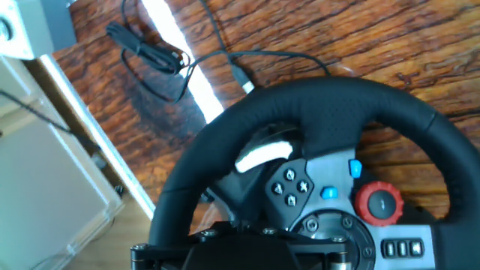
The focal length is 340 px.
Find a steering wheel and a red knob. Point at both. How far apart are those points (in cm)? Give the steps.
Steering wheel: at (331, 105), depth ≈ 25.2 cm
Red knob: at (379, 202), depth ≈ 26.0 cm
Offset in the image plane ≈ 8.3 cm
Depth offset = 26.0 - 25.2 = 0.8 cm
Straight-line distance = sqrt(offset in the image plane^2 + depth offset^2) = sqrt(8.3^2 + 0.8^2) = 8.3 cm
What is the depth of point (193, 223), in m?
0.60
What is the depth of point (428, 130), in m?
0.26
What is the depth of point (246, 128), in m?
0.25
